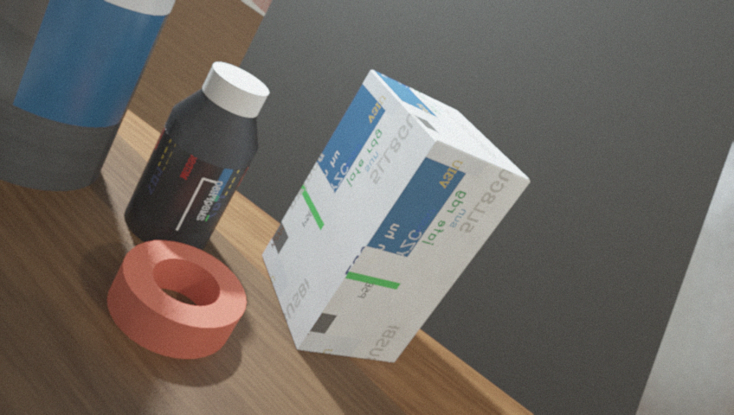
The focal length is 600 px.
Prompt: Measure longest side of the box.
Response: Looks like 15.1 cm.

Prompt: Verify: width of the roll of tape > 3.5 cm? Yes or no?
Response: Yes

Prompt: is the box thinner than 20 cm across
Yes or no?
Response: Yes

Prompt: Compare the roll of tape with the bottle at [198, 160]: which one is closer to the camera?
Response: The roll of tape is closest.

